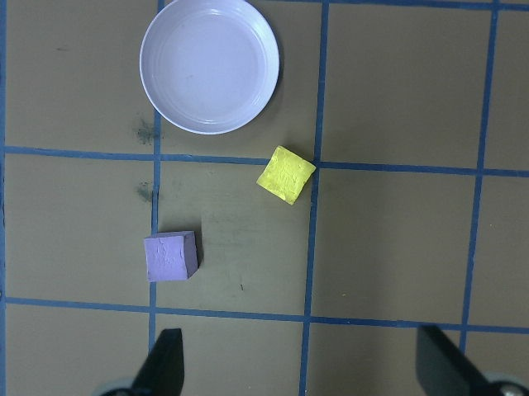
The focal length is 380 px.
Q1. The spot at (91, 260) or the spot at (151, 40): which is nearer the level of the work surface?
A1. The one that's lower is the spot at (91, 260).

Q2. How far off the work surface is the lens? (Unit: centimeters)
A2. The lens's height over the work surface is 57.5 centimeters.

